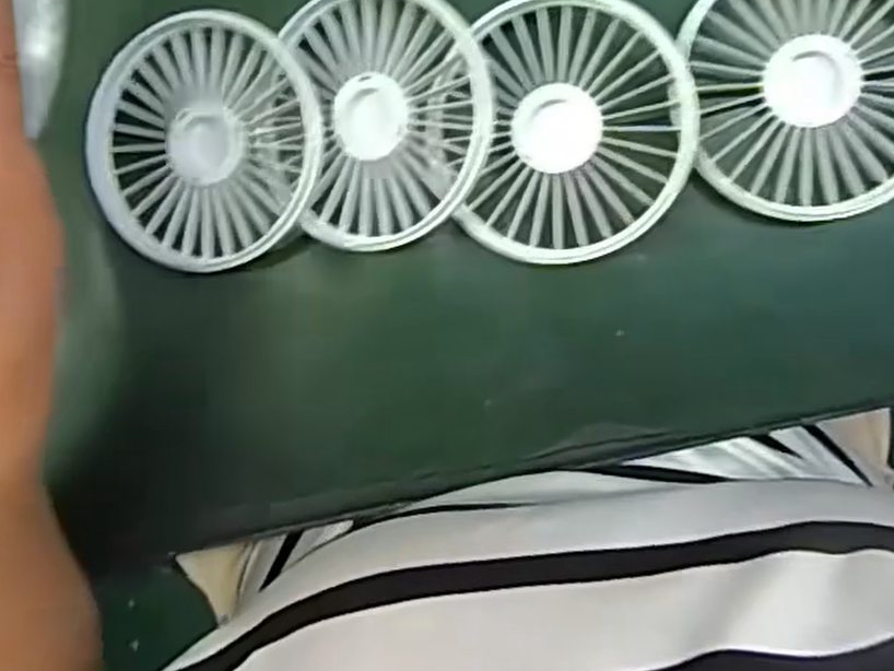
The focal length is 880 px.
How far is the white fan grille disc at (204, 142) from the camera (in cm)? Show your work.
Endpoints: (204, 9), (204, 274)
True size ≈ 9.5 cm
Size in pixels = 274 - 9 = 265 px
Depth = focal length · true size / size in pixels = 880 · 9.5 / 265 = 31.5 cm
